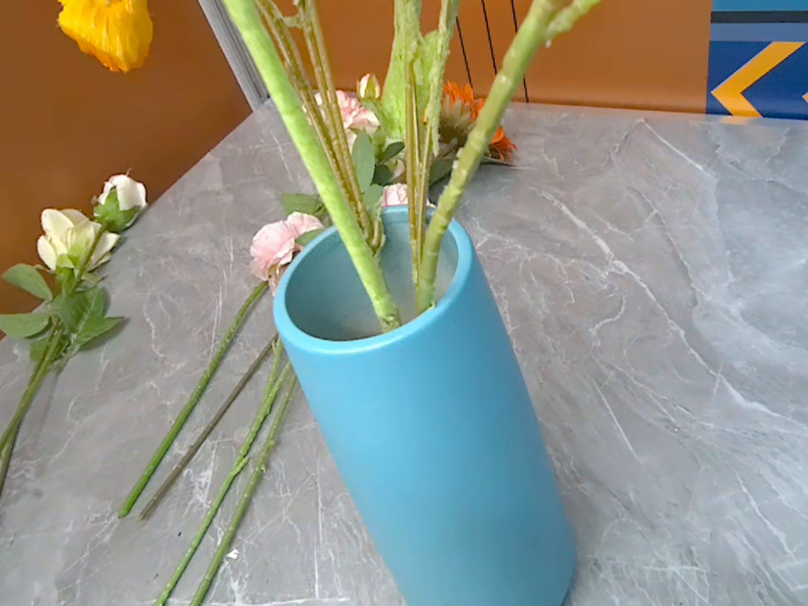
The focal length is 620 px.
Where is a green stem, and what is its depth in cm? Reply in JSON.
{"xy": [203, 389], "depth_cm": 50.9}
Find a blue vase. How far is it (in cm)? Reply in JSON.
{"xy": [418, 400], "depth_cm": 20.3}
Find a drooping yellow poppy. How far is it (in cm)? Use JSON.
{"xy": [104, 20], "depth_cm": 32.1}
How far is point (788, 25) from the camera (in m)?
0.552
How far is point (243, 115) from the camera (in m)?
0.898
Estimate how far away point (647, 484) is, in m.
0.374
